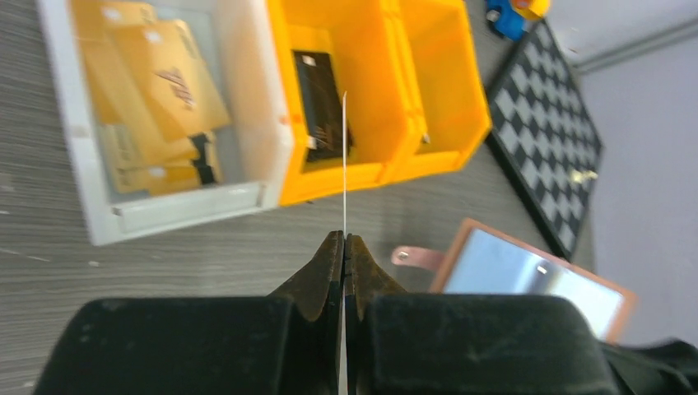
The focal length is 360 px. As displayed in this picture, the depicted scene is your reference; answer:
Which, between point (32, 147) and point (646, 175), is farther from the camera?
point (646, 175)

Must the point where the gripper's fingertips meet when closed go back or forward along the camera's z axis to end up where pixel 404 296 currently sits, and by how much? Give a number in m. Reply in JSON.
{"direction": "back", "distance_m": 0.114}

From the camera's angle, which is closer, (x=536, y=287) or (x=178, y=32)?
(x=178, y=32)

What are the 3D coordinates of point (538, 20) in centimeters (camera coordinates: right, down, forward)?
(33.2, -31.0, 61.5)

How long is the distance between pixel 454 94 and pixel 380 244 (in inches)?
7.34

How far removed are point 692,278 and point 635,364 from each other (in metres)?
0.461

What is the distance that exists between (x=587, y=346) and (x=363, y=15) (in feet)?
1.103

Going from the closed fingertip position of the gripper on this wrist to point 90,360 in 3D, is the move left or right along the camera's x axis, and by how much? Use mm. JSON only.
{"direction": "left", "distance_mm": 19}

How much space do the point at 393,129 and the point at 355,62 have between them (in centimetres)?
7.9

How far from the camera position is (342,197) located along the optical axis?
351mm

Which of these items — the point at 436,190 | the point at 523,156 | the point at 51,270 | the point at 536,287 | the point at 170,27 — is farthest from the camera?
the point at 523,156

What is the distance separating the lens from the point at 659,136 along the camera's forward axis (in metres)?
0.659

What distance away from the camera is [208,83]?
0.901 feet

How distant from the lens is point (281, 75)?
23.5 centimetres

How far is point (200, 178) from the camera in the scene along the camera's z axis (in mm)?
270

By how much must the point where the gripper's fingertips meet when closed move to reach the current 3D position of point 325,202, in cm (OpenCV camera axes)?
(-1.9, -1.4, 19.0)

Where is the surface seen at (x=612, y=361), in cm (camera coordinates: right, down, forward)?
(22.3, 13.8, 29.7)

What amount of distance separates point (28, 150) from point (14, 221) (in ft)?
0.144

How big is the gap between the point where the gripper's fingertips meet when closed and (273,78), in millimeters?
136

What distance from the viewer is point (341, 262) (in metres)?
0.108

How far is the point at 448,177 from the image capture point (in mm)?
453

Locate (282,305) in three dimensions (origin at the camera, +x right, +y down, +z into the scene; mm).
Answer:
(-7, 11, 35)

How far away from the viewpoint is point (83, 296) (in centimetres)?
22.4

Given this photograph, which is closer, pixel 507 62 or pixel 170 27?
pixel 170 27

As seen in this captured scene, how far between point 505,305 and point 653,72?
89.9cm

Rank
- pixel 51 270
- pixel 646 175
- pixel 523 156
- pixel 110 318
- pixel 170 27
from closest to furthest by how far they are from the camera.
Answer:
pixel 110 318
pixel 51 270
pixel 170 27
pixel 523 156
pixel 646 175

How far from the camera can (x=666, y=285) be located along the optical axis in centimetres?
62.1
